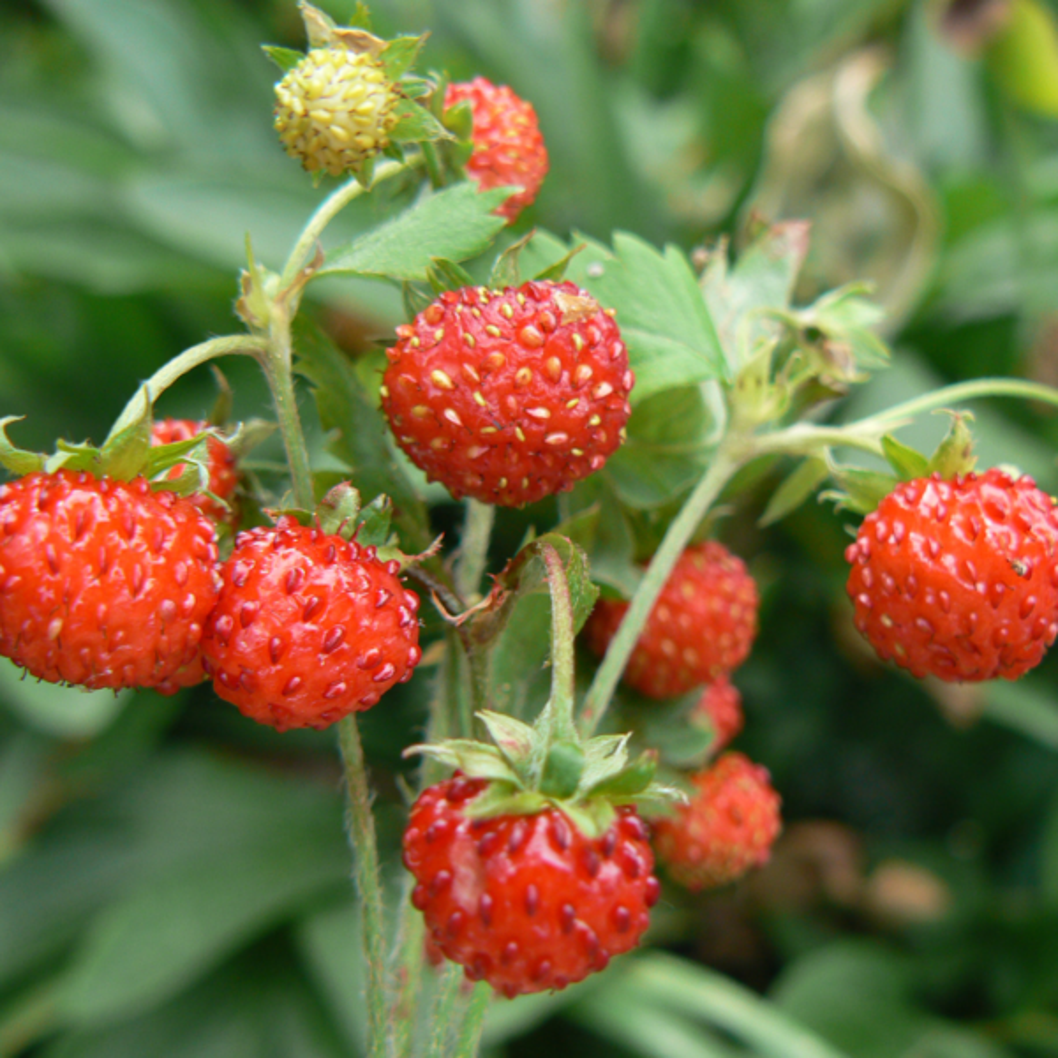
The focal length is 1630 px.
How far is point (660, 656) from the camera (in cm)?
11.2
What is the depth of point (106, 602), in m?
0.089
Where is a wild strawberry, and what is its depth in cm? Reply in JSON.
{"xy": [526, 889], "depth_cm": 8.7}
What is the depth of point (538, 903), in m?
0.087
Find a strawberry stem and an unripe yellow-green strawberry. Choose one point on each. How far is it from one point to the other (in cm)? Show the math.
Strawberry stem: at (655, 582), depth ≈ 10.0 cm
Unripe yellow-green strawberry: at (335, 110), depth ≈ 9.1 cm
Gap in the image plane ≈ 3.3 cm
Depth gap = 10.0 − 9.1 = 0.9 cm
Straight-line distance = √(gap in the image plane² + depth gap²) = √(3.3² + 0.9²) = 3.4 cm
